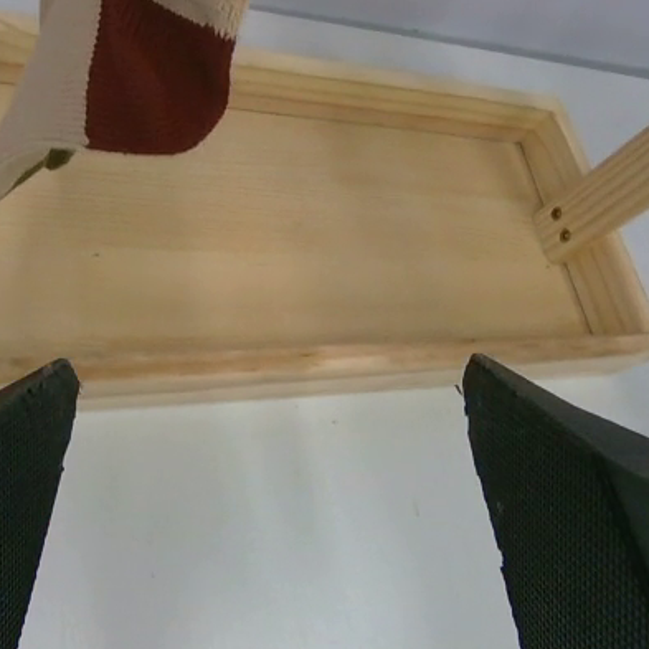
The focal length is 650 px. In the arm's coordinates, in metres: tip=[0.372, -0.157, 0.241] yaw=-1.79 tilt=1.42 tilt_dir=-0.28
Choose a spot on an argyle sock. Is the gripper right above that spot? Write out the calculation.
Argyle sock: pixel (127, 65)
Going straight down, the gripper lands at: (119, 536)
Error right in the image ≈ -0.041 m
Error up in the image ≈ 0.081 m
Image right, in the arm's axes = (cos(yaw), sin(yaw)) = (cos(-1.79), sin(-1.79)) = (-0.217, -0.976)
Image up, in the arm's axes = (-sin(yaw), cos(yaw)) = (0.976, -0.217)
Move = error right * image right + error up * image up = -0.041 * (-0.217, -0.976) + 0.081 * (0.976, -0.217) = (0.088, 0.022) m
Goal = tip + move = (0.372, -0.157) + (0.088, 0.022) = (0.460, -0.135) m
Distance to move = sqrt(0.088^2 + 0.022^2) = 0.091 m
Lined up (within 0.02 m)? 0.091 >= 0.02, so no
